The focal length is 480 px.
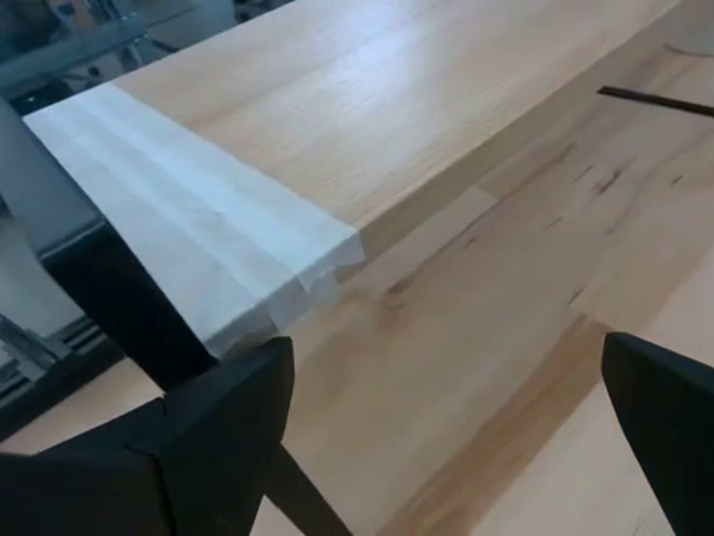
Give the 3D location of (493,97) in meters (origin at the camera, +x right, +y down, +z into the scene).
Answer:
(0.042, -0.053, 0.147)

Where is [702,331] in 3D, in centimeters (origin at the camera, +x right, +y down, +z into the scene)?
(17.6, 3.2, 22.8)

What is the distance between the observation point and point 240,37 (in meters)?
0.252

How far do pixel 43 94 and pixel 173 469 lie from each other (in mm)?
2753

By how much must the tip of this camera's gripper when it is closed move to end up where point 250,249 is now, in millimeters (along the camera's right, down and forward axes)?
(-46, -25, 11)

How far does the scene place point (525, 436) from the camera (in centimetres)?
21.6

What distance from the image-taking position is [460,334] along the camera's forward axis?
0.267 meters

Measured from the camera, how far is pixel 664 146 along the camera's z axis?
34.1cm

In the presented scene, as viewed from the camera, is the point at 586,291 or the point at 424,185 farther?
the point at 586,291

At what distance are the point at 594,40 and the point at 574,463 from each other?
6.70 inches

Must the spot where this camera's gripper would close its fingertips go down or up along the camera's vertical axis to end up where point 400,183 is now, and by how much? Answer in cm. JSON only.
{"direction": "up", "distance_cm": 4.2}

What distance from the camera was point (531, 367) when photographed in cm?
24.1

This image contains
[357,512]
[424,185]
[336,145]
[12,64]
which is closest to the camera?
[424,185]

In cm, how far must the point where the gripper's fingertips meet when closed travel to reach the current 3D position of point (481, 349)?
15.8

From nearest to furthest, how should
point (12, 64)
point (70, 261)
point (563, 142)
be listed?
1. point (70, 261)
2. point (563, 142)
3. point (12, 64)

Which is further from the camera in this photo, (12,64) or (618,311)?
(12,64)

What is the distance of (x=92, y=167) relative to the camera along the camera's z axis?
176mm

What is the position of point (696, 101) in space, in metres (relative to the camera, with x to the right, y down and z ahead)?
(0.280, -0.137, 0.370)

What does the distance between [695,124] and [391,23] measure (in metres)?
0.280

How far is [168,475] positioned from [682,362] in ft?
0.281

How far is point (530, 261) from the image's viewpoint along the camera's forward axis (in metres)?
0.293

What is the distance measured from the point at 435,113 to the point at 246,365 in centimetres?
9.7

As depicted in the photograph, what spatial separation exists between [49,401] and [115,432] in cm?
29.1

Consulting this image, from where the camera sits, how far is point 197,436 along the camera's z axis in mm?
70

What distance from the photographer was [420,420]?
0.236 m

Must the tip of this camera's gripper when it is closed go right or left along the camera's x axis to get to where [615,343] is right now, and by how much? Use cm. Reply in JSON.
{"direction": "right", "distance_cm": 3.4}

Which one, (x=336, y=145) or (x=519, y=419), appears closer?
(x=336, y=145)
